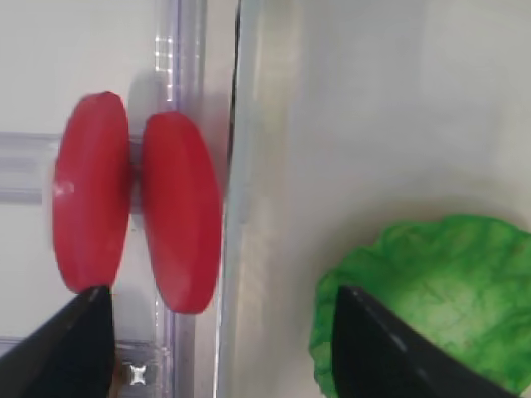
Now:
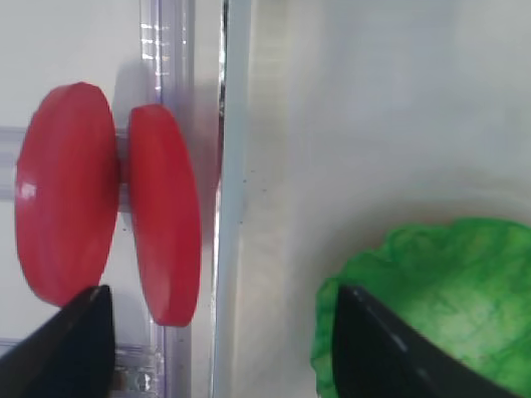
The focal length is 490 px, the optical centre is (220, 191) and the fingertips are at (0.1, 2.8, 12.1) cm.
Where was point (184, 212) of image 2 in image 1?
[208, 206]
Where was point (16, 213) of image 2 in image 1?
[53, 209]
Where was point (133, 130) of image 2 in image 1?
[149, 136]
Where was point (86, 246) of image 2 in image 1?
[106, 242]
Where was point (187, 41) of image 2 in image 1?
[199, 55]
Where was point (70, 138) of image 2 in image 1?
[100, 142]
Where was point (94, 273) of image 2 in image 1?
[112, 268]
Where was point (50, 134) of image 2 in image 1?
[84, 138]
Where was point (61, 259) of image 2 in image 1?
[91, 251]
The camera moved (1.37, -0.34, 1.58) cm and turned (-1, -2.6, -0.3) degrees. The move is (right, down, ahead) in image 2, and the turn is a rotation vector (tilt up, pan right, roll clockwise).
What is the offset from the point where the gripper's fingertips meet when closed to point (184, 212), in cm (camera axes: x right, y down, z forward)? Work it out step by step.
Match in image 1: (208, 206)
Lens distortion: small
Corrected for the turn = (208, 206) rotated by (1, 2.6, 0.3) degrees = (230, 197)
Disparity in x = 230 − 184 = 46 px
Pixels from centre = 230 − 220 = 10 px
Depth = (focal length × move right − pixels from centre × move ahead) / disparity = (490 × 1.37 − 10 × 1.58) / 46 = (671.3 − 15.8) / 46 = 655.5 / 46 = 14.2 cm
Right of the camera = (x − centre x) × depth / focal length = (184 − 220) × 14.2 / 490 = -1.0 cm
Down from the camera = (y − centre y) × depth / focal length = (212 − 191) × 14.2 / 490 = 0.6 cm
From the fingertips = (right, down, depth) − fingertips = (-1.0, 0.6, 14.2) − (0.1, 2.8, 12.1) = (-1.1, -2.2, 2.1) cm
Between the fingers? no
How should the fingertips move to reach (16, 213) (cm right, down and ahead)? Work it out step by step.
Match in image 1: (53, 209)
Lens distortion: small
Corrected for the turn = (53, 209) rotated by (1, 2.6, 0.3) degrees = (77, 199)
Disparity in x = 77 − 16 = 61 px
Pixels from centre = 77 − 220 = -143 px
Depth = (focal length × move right − pixels from centre × move ahead) / disparity = (490 × 1.37 − (-143) × 1.58) / 61 = (671.3 − (-225.94)) / 61 = 897.24 / 61 = 14.7 cm
Right of the camera = (x − centre x) × depth / focal length = (16 − 220) × 14.7 / 490 = -6.1 cm
Down from the camera = (y − centre y) × depth / focal length = (213 − 191) × 14.7 / 490 = 0.7 cm
From the fingertips = (right, down, depth) − fingertips = (-6.1, 0.7, 14.7) − (0.1, 2.8, 12.1) = (-6.2, -2.1, 2.6) cm
Between the fingers? no
